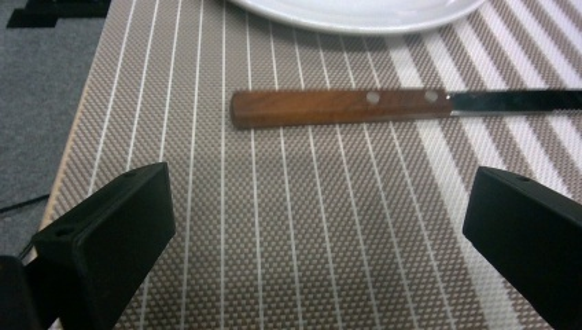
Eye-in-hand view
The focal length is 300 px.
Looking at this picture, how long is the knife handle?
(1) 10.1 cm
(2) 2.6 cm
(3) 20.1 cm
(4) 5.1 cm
(1) 10.1 cm
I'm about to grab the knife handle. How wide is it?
1.4 cm
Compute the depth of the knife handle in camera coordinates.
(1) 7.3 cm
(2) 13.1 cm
(2) 13.1 cm
